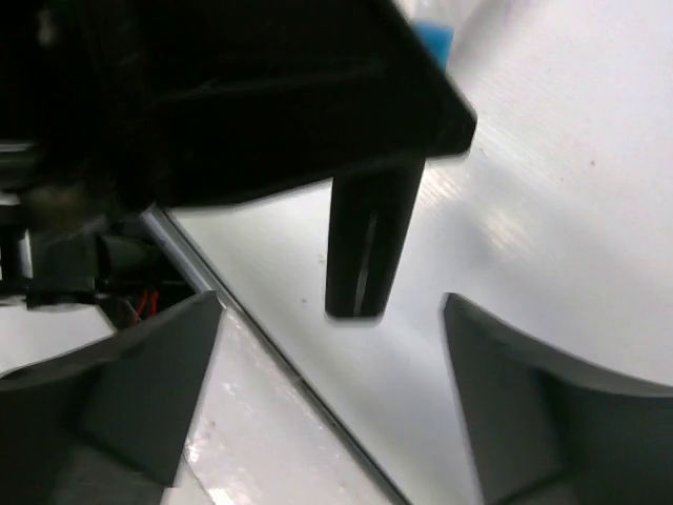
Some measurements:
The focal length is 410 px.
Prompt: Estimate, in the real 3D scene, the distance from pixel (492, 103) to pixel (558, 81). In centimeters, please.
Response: Roughly 4.9cm in a straight line.

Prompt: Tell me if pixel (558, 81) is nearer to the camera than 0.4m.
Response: yes

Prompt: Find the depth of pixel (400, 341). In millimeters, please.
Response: 334mm, roughly.

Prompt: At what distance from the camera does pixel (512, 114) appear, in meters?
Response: 0.317m.

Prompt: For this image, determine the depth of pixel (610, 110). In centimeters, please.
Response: It's 29.4cm away.

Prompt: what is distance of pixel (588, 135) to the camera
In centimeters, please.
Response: The depth is 29.7cm.

